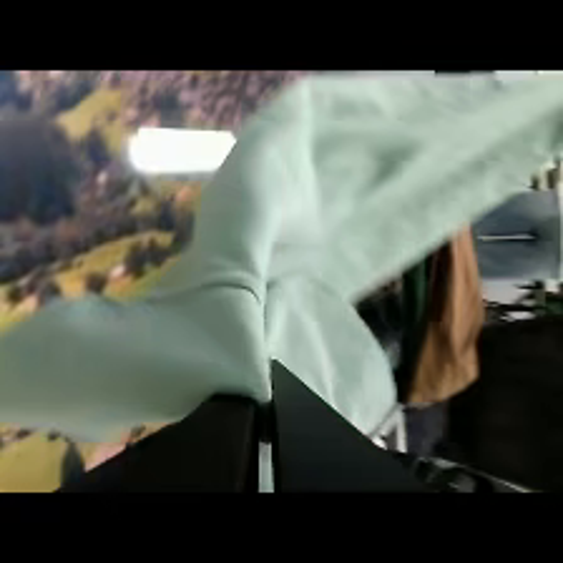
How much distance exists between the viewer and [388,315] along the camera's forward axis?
92.4 cm

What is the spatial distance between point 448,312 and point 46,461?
70.0 cm

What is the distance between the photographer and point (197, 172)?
499 millimetres

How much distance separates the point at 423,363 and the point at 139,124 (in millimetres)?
670

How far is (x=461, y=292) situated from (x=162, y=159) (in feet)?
2.050

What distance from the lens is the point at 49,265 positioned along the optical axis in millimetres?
374

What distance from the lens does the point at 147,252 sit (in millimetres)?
448

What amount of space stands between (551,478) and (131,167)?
1467 mm

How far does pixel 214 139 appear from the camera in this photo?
51.9 cm

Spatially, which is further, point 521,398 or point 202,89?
point 521,398

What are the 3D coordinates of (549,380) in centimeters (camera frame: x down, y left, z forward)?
(23.4, -74.6, 156.8)

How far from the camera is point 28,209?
0.363 m

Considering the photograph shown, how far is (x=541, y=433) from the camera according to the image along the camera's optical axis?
5.056 ft

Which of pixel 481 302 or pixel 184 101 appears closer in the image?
pixel 184 101

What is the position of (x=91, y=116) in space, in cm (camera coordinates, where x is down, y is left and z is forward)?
(-11.7, 11.4, 40.5)

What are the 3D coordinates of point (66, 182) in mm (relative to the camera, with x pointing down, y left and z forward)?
(-70, 126, 387)

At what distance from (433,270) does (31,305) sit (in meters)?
0.684

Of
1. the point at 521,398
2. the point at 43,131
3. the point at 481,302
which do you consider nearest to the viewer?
the point at 43,131

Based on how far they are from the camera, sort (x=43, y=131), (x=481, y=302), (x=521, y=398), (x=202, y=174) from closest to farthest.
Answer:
(x=43, y=131), (x=202, y=174), (x=481, y=302), (x=521, y=398)

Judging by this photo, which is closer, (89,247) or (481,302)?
(89,247)

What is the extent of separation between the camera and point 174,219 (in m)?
0.475

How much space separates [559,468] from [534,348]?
316 mm

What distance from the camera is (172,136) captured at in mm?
473
